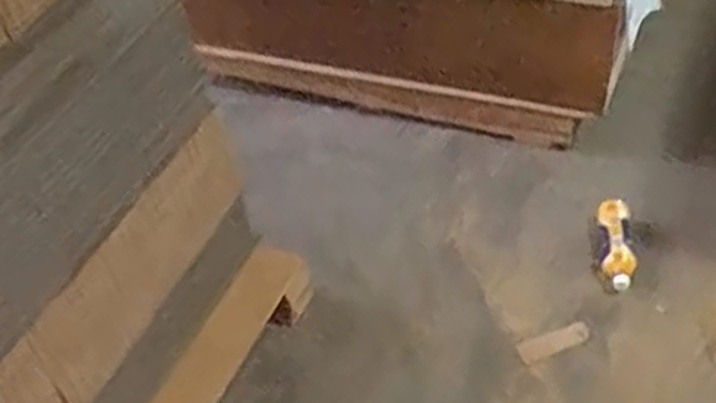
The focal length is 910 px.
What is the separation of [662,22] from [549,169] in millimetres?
646

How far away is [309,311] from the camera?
1.842m

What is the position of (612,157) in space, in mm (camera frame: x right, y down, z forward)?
(559, -96, 1990)

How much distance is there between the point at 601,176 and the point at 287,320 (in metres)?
0.742

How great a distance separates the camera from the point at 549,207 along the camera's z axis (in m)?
1.957

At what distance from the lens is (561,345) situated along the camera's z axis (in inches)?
68.78

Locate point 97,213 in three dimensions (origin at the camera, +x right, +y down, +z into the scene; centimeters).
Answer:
(-39.5, 1.7, 139.9)

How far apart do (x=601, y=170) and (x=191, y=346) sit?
941 millimetres

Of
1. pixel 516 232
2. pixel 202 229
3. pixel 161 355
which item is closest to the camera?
pixel 202 229

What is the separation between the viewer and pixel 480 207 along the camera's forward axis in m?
1.955

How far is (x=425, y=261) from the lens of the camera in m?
1.901

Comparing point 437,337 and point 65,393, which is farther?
point 437,337

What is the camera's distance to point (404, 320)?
1846mm

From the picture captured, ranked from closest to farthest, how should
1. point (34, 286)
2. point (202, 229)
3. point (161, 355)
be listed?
point (34, 286), point (202, 229), point (161, 355)

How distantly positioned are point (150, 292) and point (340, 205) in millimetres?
548

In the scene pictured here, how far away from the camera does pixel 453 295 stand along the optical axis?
1860 millimetres

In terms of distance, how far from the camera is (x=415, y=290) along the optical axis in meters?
1.878

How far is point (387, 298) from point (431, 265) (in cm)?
11.5

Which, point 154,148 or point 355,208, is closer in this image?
point 154,148

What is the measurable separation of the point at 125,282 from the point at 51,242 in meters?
0.151

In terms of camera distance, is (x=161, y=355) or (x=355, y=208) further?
(x=355, y=208)

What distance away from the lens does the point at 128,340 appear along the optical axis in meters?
1.558

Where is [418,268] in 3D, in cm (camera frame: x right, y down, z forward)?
(12.4, 13.9, 189.3)
